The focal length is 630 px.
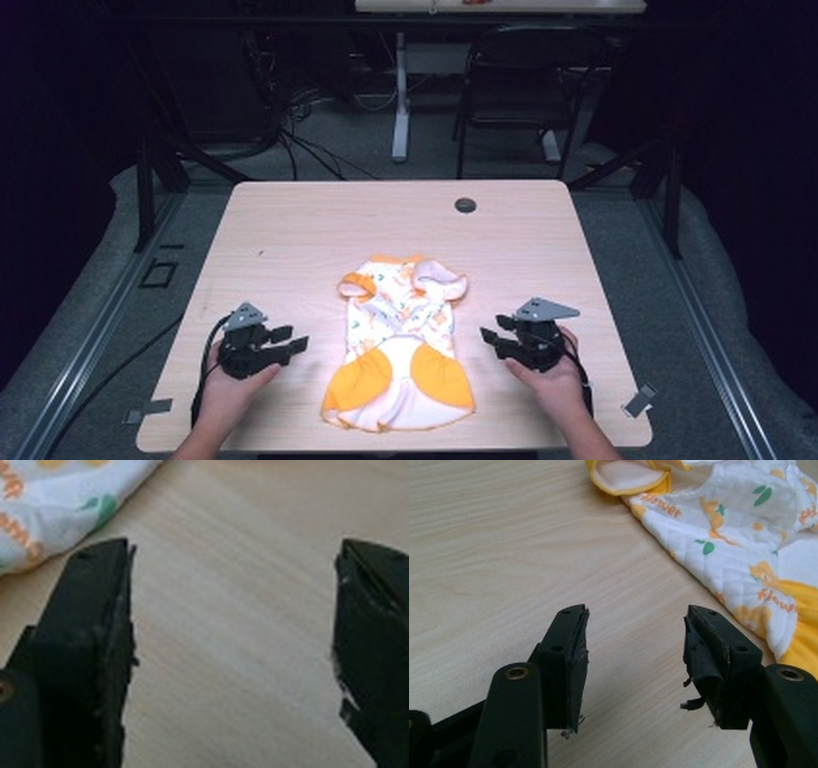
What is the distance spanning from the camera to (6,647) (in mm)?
162

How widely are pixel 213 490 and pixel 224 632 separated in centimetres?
4.8

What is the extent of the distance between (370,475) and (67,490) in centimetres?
9.0

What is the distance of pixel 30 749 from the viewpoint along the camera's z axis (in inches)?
2.48

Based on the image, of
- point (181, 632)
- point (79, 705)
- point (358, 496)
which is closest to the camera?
point (79, 705)

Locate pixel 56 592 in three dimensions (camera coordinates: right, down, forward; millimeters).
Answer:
(-20, -3, 85)

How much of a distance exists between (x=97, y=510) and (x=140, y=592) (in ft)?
0.09

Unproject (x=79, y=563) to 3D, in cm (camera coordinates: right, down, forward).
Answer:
(-1.9, -0.8, 9.3)

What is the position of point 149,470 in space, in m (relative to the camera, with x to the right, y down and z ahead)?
(-0.017, -0.044, 0.187)

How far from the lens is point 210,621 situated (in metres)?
0.16

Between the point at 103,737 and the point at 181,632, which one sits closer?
the point at 103,737

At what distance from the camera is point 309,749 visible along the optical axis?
0.15 meters

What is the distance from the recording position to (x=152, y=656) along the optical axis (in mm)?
160

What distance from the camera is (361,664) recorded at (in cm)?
9.0

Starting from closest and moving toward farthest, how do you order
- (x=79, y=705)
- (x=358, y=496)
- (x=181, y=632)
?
(x=79, y=705), (x=181, y=632), (x=358, y=496)

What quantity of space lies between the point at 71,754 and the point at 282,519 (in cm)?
11.8

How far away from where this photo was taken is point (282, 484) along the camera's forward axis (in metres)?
0.19

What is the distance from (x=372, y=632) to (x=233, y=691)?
0.07 m

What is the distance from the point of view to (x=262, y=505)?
0.601 ft

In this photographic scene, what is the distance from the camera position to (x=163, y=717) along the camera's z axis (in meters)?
0.15

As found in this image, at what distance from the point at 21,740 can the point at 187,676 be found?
9.4 cm

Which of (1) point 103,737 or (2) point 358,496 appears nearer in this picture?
(1) point 103,737
